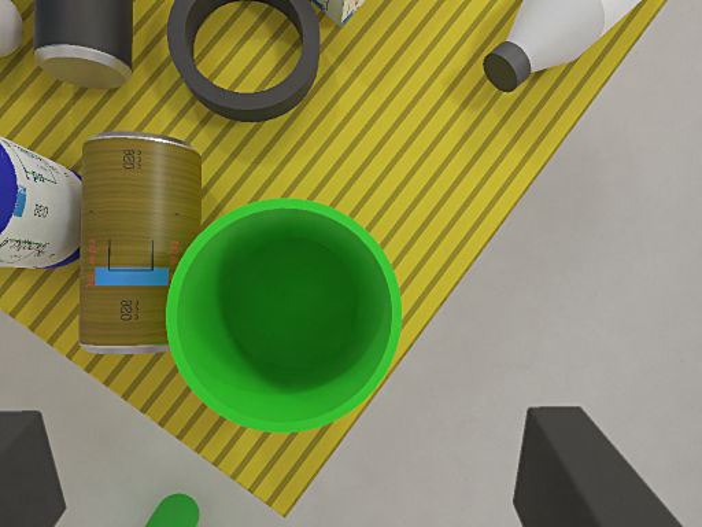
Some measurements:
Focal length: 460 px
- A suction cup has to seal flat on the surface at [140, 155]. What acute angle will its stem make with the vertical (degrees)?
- 15°
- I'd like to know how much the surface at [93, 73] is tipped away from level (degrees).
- 90°
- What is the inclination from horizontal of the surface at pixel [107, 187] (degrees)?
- 15°
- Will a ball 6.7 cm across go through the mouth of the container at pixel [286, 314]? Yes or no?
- Yes
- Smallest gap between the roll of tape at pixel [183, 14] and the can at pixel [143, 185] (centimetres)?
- 3.4 cm
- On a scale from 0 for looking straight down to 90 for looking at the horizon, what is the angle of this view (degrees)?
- 6°
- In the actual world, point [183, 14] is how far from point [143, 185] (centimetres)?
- 12.7 cm
